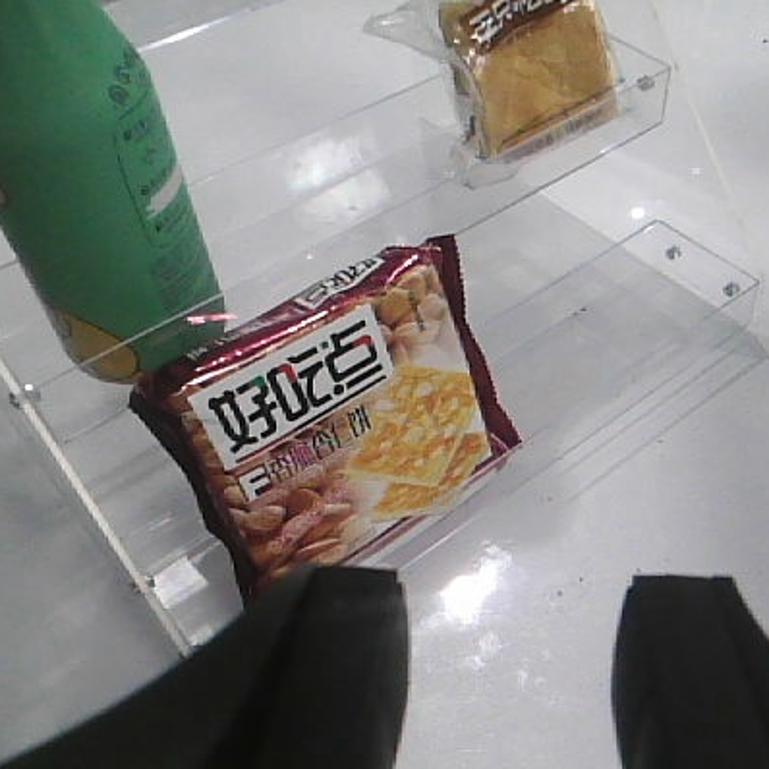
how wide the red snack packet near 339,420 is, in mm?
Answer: Somewhere near 137 mm.
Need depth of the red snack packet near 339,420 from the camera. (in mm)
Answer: 386 mm from the camera.
